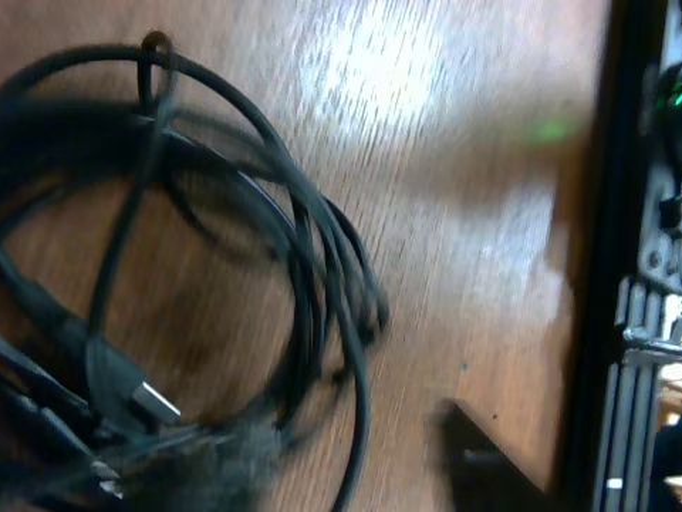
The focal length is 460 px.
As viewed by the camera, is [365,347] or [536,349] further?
[536,349]

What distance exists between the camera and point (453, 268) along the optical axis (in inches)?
7.79

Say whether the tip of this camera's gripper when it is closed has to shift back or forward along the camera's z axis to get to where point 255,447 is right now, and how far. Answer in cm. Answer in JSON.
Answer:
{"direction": "back", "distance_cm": 2.2}

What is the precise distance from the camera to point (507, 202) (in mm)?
217

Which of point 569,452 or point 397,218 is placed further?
point 569,452

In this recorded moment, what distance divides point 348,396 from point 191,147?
101mm

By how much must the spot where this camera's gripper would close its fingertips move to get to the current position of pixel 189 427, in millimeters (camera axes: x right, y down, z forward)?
(-48, 17, 43)

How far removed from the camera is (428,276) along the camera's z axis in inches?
7.49

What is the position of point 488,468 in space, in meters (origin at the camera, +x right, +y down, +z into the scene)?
(0.021, 0.030, 0.064)

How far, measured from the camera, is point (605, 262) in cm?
24.8

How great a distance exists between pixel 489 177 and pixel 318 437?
0.135 meters

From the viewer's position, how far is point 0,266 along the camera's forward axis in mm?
116

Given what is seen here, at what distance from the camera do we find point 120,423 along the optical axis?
0.406 feet

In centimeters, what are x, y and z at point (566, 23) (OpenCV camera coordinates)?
(12.3, -12.7, 24.4)

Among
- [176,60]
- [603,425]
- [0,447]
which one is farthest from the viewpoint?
[603,425]

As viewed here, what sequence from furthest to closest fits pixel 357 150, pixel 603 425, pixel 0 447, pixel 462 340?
pixel 603 425
pixel 462 340
pixel 357 150
pixel 0 447

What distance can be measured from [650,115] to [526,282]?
4.88 inches

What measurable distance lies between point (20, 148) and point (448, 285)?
0.503 ft

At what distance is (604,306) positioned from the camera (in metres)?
0.242

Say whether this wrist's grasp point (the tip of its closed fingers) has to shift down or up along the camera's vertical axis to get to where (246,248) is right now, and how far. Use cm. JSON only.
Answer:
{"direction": "up", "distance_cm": 3.6}

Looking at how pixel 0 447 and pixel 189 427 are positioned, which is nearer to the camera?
pixel 0 447

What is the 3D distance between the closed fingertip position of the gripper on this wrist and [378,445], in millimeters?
91

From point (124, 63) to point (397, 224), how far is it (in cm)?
10.5

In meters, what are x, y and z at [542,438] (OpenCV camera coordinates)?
(0.104, 0.094, 0.232)

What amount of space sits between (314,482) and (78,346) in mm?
90

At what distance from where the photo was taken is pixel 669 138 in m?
0.246

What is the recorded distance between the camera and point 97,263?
0.127 m
